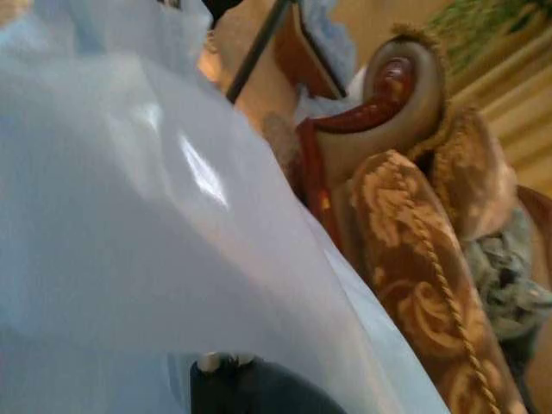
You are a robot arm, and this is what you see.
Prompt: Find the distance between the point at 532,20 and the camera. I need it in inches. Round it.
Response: Approx. 78in

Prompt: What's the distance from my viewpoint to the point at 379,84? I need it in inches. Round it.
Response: Approx. 37in

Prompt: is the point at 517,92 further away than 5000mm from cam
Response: No

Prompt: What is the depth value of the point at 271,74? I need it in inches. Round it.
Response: Approx. 55in

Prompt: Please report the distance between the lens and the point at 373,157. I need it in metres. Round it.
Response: Approx. 0.86m

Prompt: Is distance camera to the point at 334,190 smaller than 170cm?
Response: Yes

